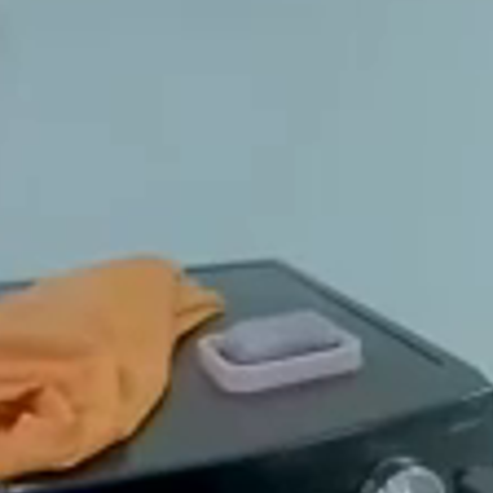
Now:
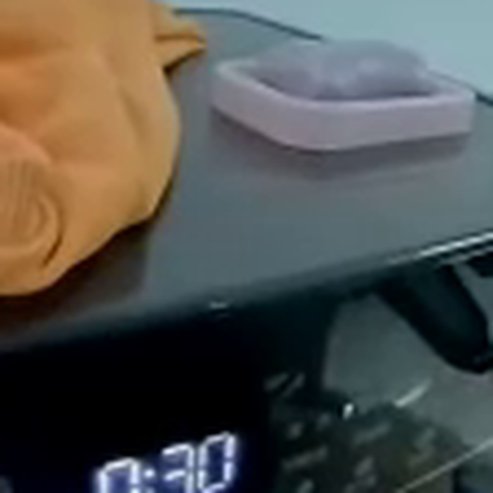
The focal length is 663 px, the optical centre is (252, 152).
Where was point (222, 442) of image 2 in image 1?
out of view
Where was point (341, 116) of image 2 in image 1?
[262, 372]
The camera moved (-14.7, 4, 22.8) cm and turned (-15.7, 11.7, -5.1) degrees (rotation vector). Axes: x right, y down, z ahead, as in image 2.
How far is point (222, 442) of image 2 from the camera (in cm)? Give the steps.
In image 1: out of view, so can't triangulate
Estimated depth ≈ 17.0 cm
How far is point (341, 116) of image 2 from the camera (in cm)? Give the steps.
In image 1: (262, 372)
Lens distortion: too large to triangulate
Estimated depth ≈ 28.0 cm
